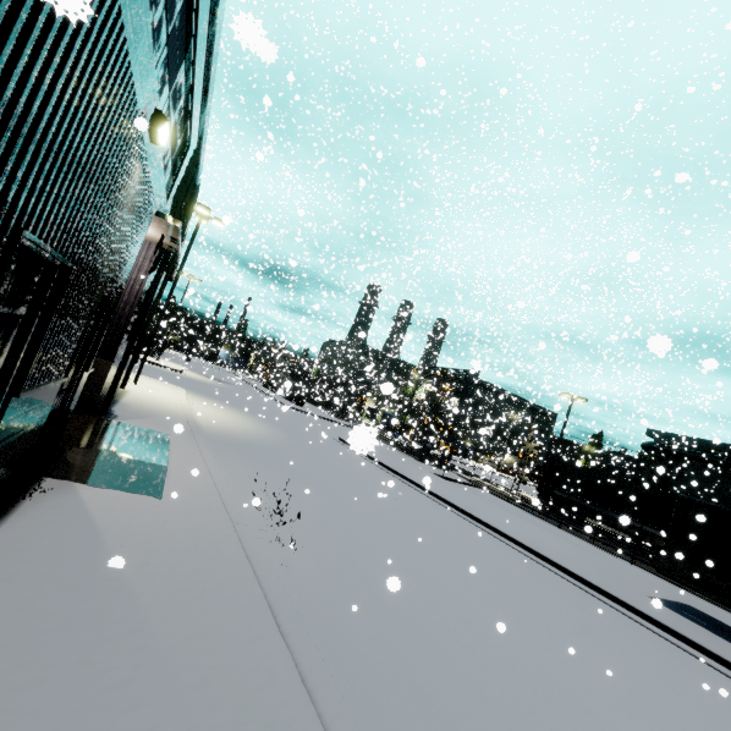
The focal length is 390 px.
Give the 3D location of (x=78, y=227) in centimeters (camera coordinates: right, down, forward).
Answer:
(-302, -144, 411)

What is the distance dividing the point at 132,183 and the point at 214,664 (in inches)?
237

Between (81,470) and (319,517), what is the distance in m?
5.47

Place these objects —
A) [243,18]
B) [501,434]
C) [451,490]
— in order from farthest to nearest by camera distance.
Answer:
[501,434], [451,490], [243,18]

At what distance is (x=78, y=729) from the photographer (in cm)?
273

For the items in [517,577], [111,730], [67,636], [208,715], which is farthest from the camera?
[517,577]

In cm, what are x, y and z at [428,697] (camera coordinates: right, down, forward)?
(77, 411, 477)

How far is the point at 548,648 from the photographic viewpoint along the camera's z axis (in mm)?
7294

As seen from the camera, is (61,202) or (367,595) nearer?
(61,202)

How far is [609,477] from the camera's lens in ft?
88.8

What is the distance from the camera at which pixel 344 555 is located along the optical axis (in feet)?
27.0

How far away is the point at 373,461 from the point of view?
79.4ft

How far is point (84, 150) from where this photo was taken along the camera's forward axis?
139 inches

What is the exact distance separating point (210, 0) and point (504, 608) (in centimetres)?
1223

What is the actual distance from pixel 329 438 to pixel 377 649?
2398 cm

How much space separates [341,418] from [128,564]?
2047 inches

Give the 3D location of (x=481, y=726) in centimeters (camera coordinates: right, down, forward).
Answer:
(137, 430, 459)

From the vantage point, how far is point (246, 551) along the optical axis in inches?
244

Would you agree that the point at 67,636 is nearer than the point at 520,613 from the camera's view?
Yes

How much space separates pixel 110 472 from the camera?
726cm

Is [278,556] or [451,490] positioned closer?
[278,556]

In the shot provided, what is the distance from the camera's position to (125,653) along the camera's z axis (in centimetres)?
350

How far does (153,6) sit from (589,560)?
20255mm
